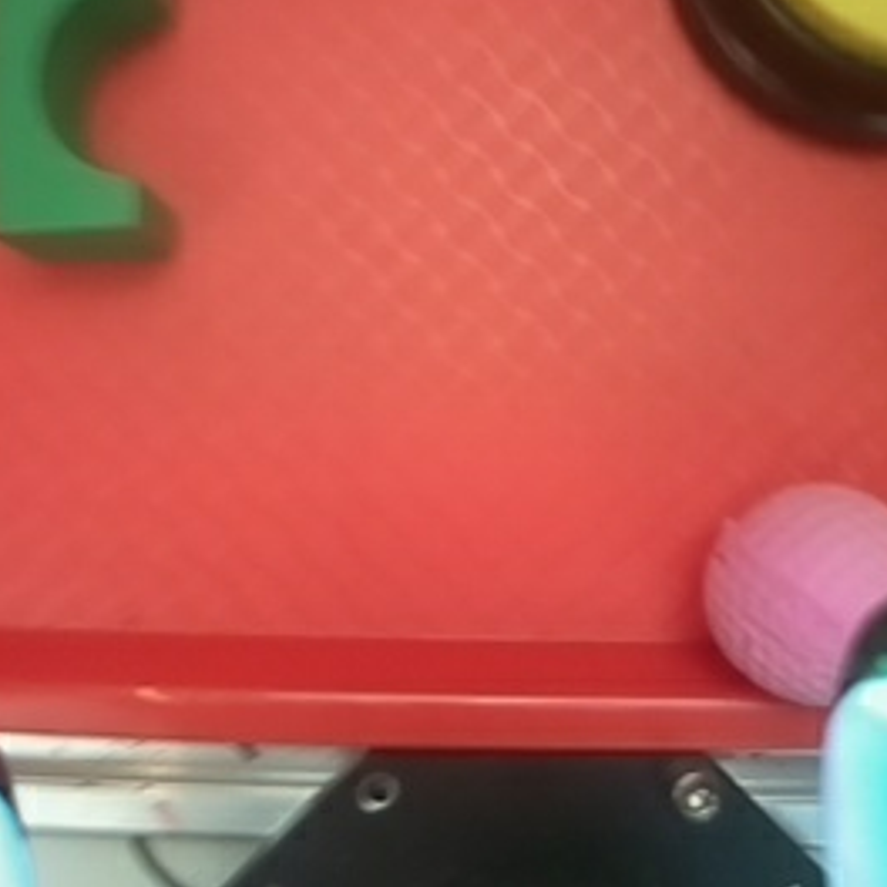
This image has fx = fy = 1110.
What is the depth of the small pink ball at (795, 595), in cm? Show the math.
Real span ≈ 3.8 cm
Endpoints: (737, 663), (875, 502)
Span in the image = √((875 - 737)² + (663 - 502)²) = 212 px
Distance = focal length · real span / span in the image = 1110 · 3.8 / 212 = 19.9 cm
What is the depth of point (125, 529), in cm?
22.5
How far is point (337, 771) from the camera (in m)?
0.222
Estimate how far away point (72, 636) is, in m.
0.223
